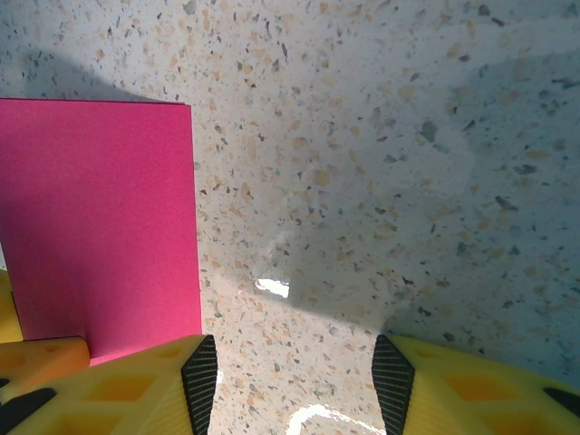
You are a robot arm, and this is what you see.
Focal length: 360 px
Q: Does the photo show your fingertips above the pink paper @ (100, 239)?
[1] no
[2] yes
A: 1
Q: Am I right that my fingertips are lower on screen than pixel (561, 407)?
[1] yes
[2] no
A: 2
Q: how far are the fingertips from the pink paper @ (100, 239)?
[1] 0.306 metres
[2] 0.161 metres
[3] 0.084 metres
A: 3
